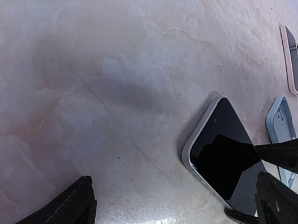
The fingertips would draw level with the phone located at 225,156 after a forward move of 58mm.
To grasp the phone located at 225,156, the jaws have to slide right.
